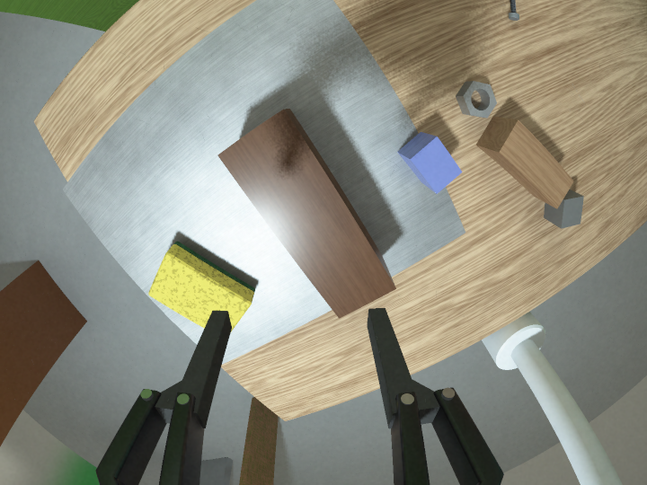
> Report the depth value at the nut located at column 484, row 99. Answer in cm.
The nut located at column 484, row 99 has a depth from the camera of 24.1 centimetres.
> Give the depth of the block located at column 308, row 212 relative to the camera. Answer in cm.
The range from the camera to the block located at column 308, row 212 is 22.7 centimetres.
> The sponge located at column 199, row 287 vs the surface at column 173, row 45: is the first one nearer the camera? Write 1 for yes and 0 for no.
0
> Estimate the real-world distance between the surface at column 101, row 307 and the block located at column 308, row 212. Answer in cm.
Going straight from the surface at column 101, row 307 to the block located at column 308, row 212 covers 173.1 centimetres.
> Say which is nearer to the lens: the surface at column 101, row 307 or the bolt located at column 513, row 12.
Between the bolt located at column 513, row 12 and the surface at column 101, row 307, the nearer to the camera turns out to be the bolt located at column 513, row 12.
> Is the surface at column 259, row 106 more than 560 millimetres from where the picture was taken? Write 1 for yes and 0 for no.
0
